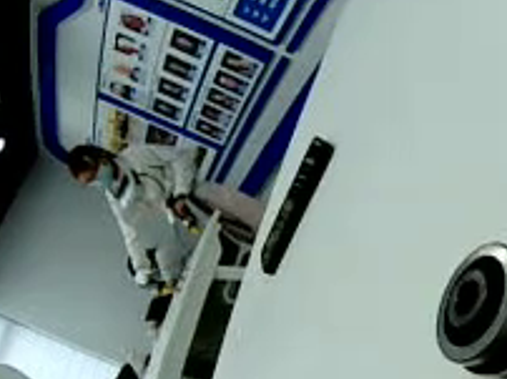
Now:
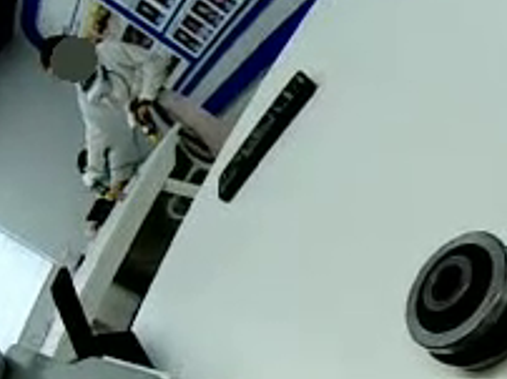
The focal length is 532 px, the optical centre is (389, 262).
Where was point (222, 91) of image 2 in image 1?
[255, 172]
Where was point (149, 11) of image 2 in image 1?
[166, 108]
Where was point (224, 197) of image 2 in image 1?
[268, 270]
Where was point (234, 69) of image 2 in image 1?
[261, 148]
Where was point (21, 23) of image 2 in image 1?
[43, 140]
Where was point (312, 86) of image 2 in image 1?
[330, 148]
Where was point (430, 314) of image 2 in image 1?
[456, 330]
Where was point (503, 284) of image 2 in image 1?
out of view
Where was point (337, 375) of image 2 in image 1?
out of view
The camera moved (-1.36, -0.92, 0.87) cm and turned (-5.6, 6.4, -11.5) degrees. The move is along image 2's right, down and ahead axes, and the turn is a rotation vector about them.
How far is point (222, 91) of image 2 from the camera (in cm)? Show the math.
Same point in image 1: (255, 172)
Lens distortion: too large to triangulate
Depth ≈ 360.0 cm
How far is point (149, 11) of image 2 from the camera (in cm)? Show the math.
Same point in image 1: (166, 108)
Lens distortion: too large to triangulate
Depth ≈ 298.5 cm
